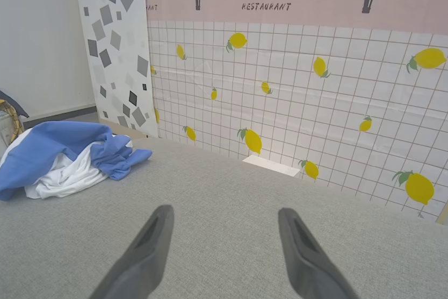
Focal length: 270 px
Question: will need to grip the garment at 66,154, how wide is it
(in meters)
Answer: 0.113

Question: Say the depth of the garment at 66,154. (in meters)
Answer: 0.421

